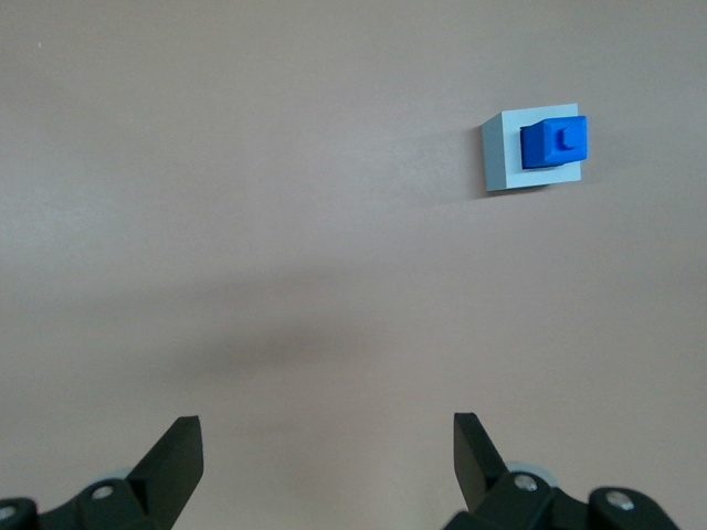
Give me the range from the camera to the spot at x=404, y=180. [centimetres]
58.2 centimeters

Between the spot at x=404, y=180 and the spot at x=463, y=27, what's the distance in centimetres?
21.5 centimeters

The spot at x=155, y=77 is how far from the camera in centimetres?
55.8 centimeters

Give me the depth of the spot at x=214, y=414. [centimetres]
61.5 centimeters

